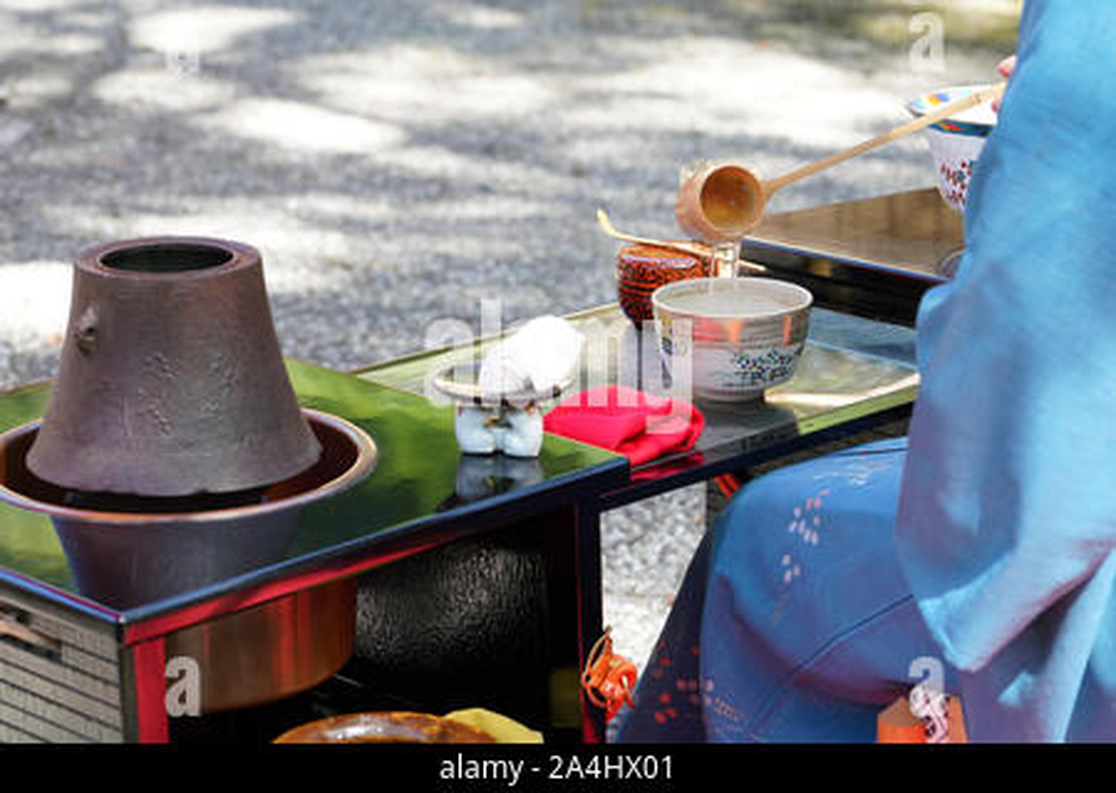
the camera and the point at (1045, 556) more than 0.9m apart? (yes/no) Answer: Yes.
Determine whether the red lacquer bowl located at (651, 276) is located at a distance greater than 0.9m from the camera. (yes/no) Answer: Yes.
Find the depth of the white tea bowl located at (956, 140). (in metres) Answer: 1.95m.
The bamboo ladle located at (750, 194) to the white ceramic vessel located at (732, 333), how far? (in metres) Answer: 0.21m.
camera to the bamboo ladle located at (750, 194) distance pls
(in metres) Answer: 1.95m.
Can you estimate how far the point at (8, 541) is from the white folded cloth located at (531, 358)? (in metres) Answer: 0.37m.
